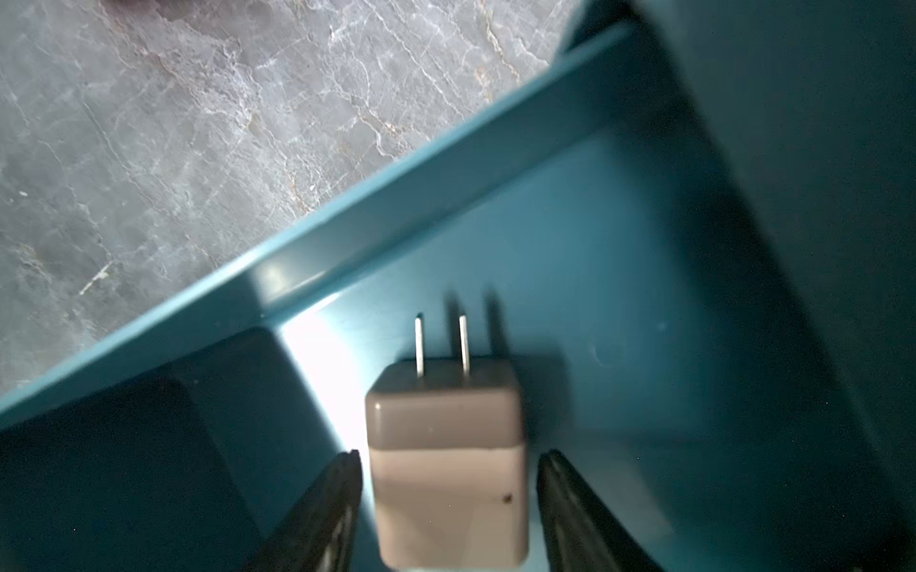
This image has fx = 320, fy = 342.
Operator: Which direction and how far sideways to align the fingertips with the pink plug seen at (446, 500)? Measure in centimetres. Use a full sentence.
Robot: The horizontal offset in the image from the tool tip to the pink plug is 0.1cm to the left.
